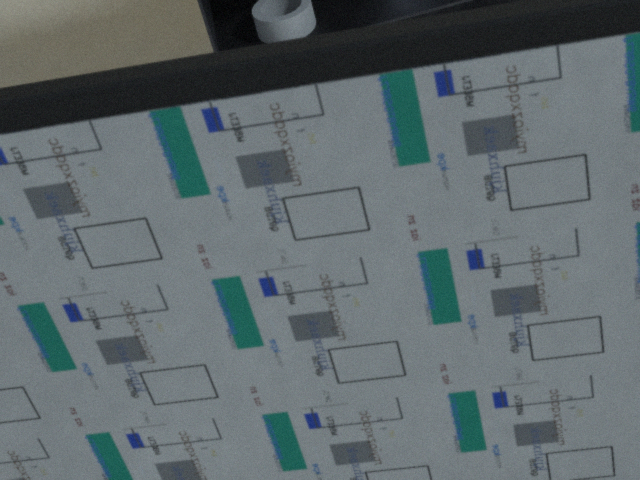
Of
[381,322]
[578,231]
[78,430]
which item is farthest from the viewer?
[78,430]

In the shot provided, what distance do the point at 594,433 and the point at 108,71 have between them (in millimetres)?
184

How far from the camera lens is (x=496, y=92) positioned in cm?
28.8

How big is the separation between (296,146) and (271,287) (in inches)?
1.94

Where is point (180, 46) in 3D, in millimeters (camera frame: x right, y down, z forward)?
(-316, -438, 2727)

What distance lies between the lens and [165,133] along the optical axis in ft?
0.984

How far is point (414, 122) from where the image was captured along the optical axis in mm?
295

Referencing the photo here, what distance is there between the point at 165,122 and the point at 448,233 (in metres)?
0.080

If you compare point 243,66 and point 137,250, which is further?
point 137,250

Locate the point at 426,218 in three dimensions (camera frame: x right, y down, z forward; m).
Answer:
(0.028, -0.006, 0.315)

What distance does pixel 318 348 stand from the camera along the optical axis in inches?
13.73

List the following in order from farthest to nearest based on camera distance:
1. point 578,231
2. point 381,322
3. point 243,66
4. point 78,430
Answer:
point 78,430 > point 381,322 > point 578,231 > point 243,66

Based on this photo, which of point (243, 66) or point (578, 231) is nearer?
point (243, 66)

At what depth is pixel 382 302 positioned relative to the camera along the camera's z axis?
1.101 feet

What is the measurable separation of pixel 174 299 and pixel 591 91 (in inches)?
5.05

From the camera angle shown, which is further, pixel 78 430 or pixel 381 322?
pixel 78 430

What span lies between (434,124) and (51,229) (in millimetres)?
107

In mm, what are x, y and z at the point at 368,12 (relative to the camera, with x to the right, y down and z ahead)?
(88, -413, 2183)

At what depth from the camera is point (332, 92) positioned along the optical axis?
290 mm

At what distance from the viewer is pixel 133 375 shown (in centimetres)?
35.9

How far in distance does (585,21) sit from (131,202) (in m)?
0.124

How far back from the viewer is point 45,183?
0.312 m

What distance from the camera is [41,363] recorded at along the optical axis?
0.357m
